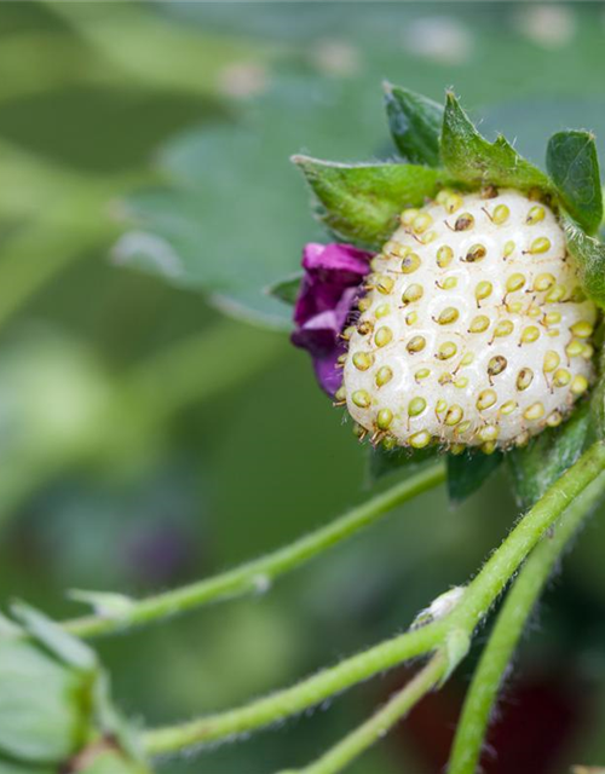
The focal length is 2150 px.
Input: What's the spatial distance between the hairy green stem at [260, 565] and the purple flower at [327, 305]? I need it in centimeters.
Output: Around 2.1cm.
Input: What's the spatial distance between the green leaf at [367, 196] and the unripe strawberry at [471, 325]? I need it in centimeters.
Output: Around 1.5cm.
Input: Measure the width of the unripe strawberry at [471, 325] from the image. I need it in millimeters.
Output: Around 18mm.
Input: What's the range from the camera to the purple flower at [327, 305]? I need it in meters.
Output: Around 0.166m.
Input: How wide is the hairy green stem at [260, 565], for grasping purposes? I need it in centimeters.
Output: Around 0.2cm.
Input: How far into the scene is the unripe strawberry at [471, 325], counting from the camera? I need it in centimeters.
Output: Around 15.9cm.
